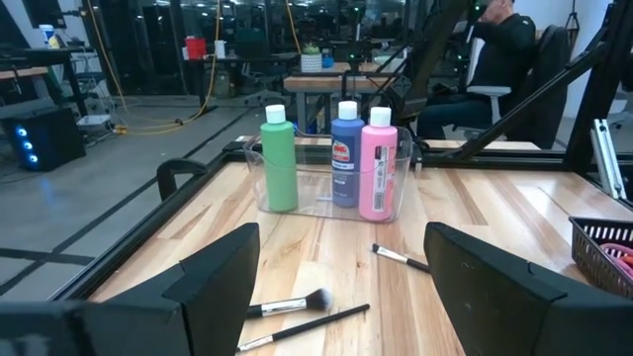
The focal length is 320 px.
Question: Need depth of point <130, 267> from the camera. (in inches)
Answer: 15.8 in

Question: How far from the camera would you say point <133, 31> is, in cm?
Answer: 444.9 cm

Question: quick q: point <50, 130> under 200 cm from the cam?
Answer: No

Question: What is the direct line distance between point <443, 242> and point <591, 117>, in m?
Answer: 0.692 m

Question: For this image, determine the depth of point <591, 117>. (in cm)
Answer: 58.6 cm

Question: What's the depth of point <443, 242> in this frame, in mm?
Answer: 94 mm

